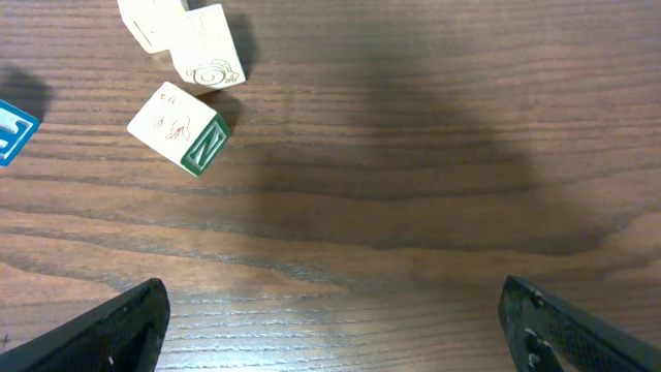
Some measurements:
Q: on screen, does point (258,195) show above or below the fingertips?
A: Above
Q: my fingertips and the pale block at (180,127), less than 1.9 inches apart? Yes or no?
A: No
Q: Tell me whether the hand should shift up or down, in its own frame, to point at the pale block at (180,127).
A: Up
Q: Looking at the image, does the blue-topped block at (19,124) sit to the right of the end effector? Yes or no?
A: No
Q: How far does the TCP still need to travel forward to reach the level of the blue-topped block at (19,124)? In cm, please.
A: Approximately 9.4 centimetres
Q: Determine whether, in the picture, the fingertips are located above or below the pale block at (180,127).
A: Below
